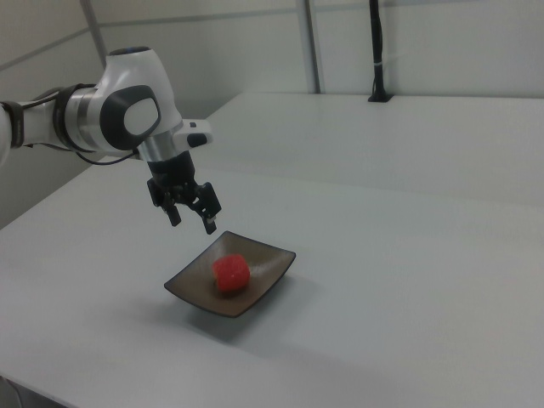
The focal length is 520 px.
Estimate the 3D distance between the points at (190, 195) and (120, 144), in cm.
19.1
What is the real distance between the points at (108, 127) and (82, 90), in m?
0.095
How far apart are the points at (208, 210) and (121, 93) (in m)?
0.258
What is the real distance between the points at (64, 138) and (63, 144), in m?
0.016
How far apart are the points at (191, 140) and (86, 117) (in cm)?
18.2
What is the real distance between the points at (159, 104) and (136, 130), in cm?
7.8
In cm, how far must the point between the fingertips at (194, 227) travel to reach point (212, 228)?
5.8
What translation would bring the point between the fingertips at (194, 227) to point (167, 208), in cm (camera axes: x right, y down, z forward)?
-5.0, -3.6, -0.4
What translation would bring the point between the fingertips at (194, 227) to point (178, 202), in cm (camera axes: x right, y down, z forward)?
-2.4, -4.7, -3.7
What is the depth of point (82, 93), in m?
0.772
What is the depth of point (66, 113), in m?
0.763
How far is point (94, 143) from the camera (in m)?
0.762
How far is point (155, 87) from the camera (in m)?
0.807
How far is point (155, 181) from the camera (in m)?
0.907
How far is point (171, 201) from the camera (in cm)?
97.2
